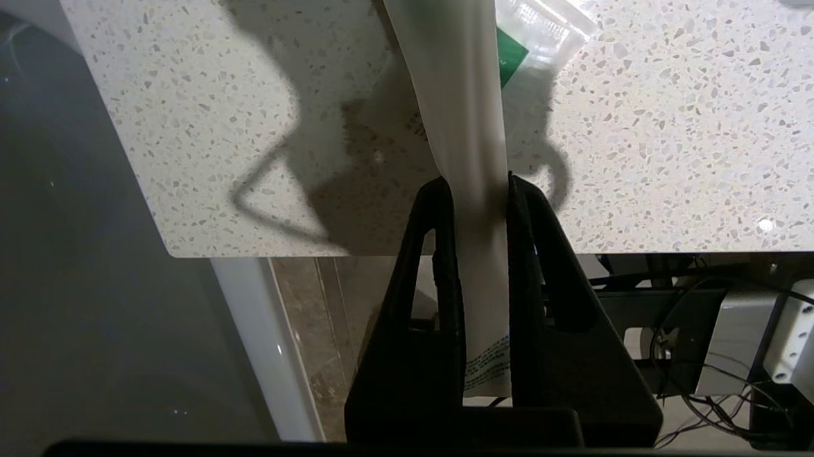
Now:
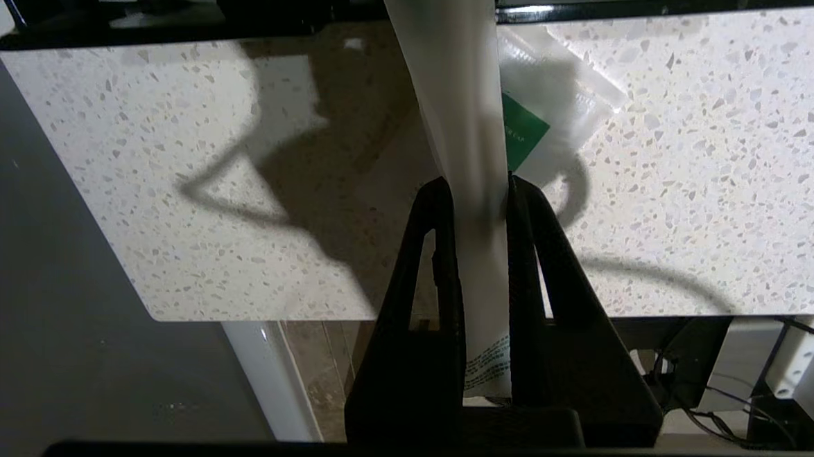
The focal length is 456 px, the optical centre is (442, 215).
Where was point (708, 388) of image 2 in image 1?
[706, 365]
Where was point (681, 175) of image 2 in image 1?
[651, 104]
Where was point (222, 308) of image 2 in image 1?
[234, 244]
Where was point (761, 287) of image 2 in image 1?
[734, 221]
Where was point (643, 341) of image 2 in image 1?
[638, 318]
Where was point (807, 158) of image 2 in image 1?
[763, 87]
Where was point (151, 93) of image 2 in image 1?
[181, 25]
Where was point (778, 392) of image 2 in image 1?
[776, 376]
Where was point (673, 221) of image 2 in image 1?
[646, 151]
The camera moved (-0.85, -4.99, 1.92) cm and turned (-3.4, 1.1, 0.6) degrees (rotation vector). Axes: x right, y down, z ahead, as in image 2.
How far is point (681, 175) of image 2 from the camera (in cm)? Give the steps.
Match in image 1: (651, 104)
Lens distortion: small
With the camera's turn undone = (651, 104) rotated by (3.4, -1.1, -0.6) degrees = (643, 74)
Parallax in y = 74 - 175 = -101 px
Pixels from centre = 74 - 215 = -141 px
Depth = (focal length * move down - pixels from centre * move ahead) / parallax = (456 * (-4.99) - (-141) * 1.92) / (-101) = (-2275.44 - (-270.72)) / (-101) = -2004.72 / (-101) = 19.8 cm
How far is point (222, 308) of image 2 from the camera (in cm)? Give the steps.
Match in image 1: (234, 244)
Lens distortion: small
With the camera's turn undone = (234, 244) rotated by (3.4, -1.1, -0.6) degrees = (224, 219)
Parallax in y = 219 - 308 = -89 px
Pixels from centre = 219 - 215 = 4 px
Depth = (focal length * move down - pixels from centre * move ahead) / parallax = (456 * (-4.99) - 4 * 1.92) / (-89) = (-2275.44 - 7.68) / (-89) = -2283.12 / (-89) = 25.7 cm
